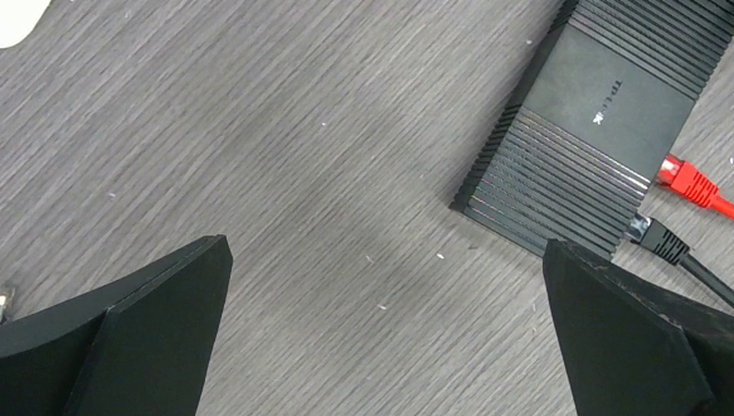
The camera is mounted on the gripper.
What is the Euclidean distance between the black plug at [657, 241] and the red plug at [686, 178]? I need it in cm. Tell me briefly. Approximately 3.0 cm.
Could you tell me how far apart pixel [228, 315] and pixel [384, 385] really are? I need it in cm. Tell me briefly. Just about 7.7 cm.
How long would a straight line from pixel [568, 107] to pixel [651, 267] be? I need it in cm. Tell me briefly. They're about 9.2 cm apart.
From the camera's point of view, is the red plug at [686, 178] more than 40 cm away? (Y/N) N
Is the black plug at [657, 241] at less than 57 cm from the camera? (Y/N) Y
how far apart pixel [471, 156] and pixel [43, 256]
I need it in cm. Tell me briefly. Around 19.2 cm.
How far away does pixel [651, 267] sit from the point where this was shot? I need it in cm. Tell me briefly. Its depth is about 24.8 cm.
